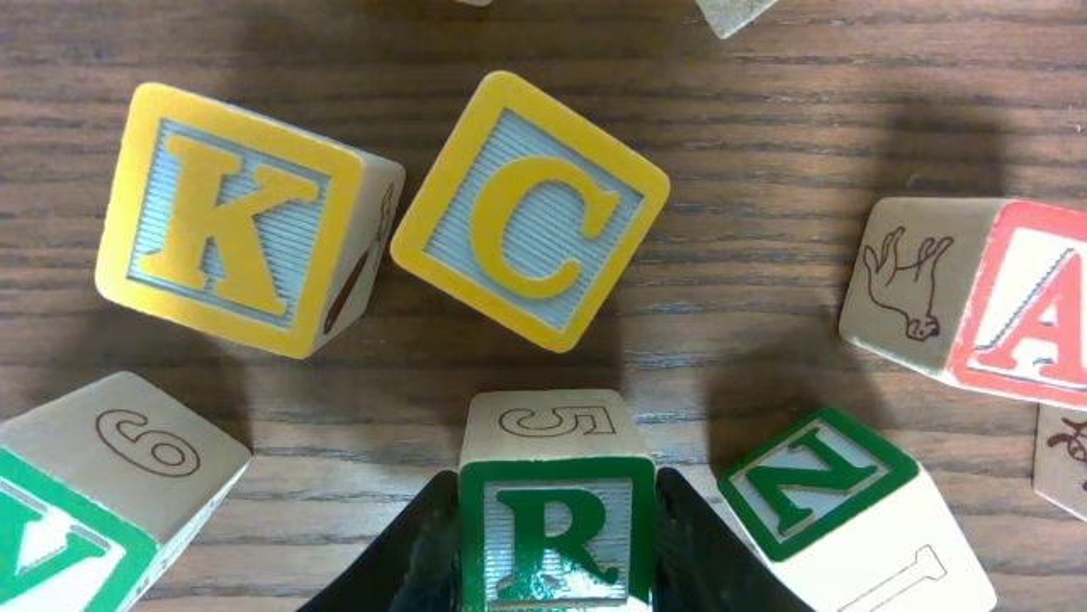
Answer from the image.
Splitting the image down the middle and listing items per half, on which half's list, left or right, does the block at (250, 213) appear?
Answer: left
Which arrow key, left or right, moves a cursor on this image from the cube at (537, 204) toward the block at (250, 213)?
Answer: left
